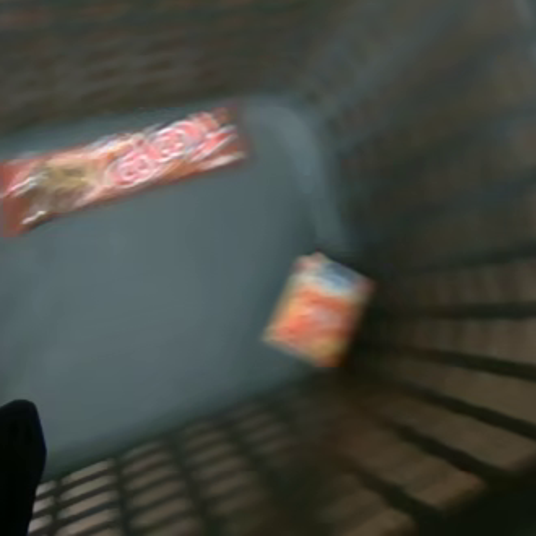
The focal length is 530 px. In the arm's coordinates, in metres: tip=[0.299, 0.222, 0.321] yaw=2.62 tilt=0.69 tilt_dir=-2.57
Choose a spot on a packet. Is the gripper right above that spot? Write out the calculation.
Packet: pixel (46, 185)
Where the gripper would land: (141, 345)
Error right in the picture ≈ -0.069 m
Error up in the picture ≈ 0.108 m
Picture right, in the arm's axes = (cos(yaw), sin(yaw)) = (cos(2.62), sin(2.62)) = (-0.867, 0.498)
Picture up, in the arm's axes = (-sin(yaw), cos(yaw)) = (-0.498, -0.867)
Move = error right × picture right + error up × picture up = -0.069 × (-0.867, 0.498) + 0.108 × (-0.498, -0.867) = (0.006, -0.128) m
Goal = tip + move = (0.299, 0.222) + (0.006, -0.128) = (0.305, 0.094) m
Distance to move = √(0.006² + (-0.128)²) = 0.128 m
Lined up (within 0.02 m)? 0.128 ≥ 0.02, so no
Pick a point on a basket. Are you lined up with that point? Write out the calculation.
Basket: pixel (410, 67)
Where the gripper would land: (141, 345)
Error right in the picture ≈ 0.143 m
Error up in the picture ≈ 0.177 m
Picture right, in the arm's axes = (cos(yaw), sin(yaw)) = (cos(2.62), sin(2.62)) = (-0.867, 0.498)
Picture up, in the arm's axes = (-sin(yaw), cos(yaw)) = (-0.498, -0.867)
Move = error right × picture right + error up × picture up = 0.143 × (-0.867, 0.498) + 0.177 × (-0.498, -0.867) = (-0.212, -0.082) m
Goal = tip + move = (0.299, 0.222) + (-0.212, -0.082) = (0.087, 0.140) m
Distance to move = √((-0.212)² + (-0.082)²) = 0.227 m
Lined up (within 0.02 m)? 0.227 ≥ 0.02, so no
